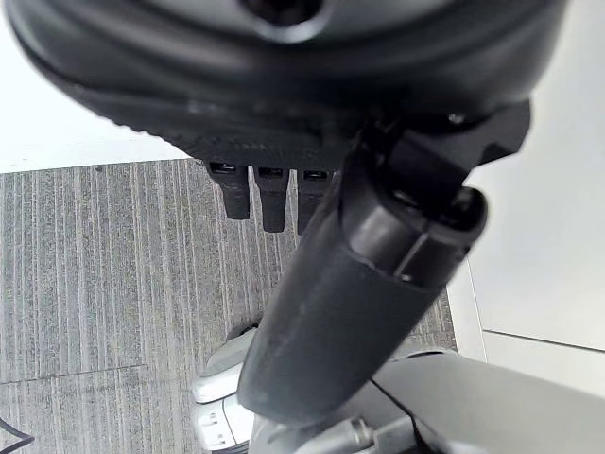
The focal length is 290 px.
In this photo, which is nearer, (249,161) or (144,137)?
(249,161)

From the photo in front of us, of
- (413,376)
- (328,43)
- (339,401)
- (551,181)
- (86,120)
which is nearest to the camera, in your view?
(328,43)

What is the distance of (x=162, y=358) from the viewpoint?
0.532 meters

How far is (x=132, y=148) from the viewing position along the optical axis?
544mm

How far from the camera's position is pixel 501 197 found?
19.23 inches

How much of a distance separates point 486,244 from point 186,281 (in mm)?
579

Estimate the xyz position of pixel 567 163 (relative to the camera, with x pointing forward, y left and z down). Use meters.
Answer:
(0.361, -0.319, -0.094)

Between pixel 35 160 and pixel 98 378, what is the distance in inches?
16.72

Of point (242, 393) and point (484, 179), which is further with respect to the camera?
point (484, 179)

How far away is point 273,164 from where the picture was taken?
0.082 m

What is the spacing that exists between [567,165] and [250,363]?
18.10 inches

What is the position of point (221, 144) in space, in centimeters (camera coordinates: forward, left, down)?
(6.6, 2.2, -2.2)

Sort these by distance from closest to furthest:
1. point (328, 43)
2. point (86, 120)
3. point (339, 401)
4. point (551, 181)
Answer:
point (328, 43)
point (339, 401)
point (551, 181)
point (86, 120)

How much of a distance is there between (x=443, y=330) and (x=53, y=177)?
2.770ft

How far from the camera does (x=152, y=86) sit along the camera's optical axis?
0.158 ft

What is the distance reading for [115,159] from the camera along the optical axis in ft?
1.838

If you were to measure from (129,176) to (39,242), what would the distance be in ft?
0.682

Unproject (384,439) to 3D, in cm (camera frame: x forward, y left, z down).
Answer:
(6.9, -1.7, 4.8)

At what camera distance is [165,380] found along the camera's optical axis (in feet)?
1.735

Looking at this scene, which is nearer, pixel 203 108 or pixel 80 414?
pixel 203 108

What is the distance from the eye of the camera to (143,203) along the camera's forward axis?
55.9 cm

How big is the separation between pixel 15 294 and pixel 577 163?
91.9cm

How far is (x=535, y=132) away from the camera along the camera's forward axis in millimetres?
403
